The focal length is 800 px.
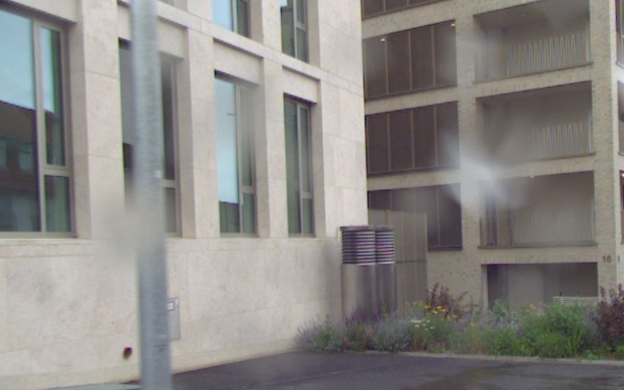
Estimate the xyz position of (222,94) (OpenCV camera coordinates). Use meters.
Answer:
(-1.81, -1.95, 16.49)

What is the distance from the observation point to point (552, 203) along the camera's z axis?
29854mm

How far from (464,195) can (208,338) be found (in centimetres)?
1604

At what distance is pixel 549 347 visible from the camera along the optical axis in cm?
1522

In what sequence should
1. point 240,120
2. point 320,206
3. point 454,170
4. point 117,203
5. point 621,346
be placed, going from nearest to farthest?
point 117,203
point 621,346
point 240,120
point 320,206
point 454,170

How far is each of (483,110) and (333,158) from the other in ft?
42.8

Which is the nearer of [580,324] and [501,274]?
[580,324]

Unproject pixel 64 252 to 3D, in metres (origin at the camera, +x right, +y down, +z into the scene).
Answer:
(-3.63, 0.82, 11.80)

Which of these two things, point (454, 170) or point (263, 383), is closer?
point (263, 383)

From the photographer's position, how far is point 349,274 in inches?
751

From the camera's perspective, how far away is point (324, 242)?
1955 centimetres

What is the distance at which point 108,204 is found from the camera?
1273 centimetres

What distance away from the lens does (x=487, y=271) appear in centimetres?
2873

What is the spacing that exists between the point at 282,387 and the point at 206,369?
313 centimetres

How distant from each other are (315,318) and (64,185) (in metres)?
7.81

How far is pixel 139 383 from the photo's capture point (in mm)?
12025

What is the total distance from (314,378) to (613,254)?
16457 millimetres

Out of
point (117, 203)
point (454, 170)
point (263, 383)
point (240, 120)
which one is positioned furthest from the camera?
point (454, 170)

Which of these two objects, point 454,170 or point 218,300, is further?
point 454,170

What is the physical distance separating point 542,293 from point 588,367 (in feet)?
55.5

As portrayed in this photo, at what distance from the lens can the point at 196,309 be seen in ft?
47.9

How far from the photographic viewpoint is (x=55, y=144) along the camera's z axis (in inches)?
496

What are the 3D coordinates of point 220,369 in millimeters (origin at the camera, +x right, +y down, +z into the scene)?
(-1651, 3041, 14280)
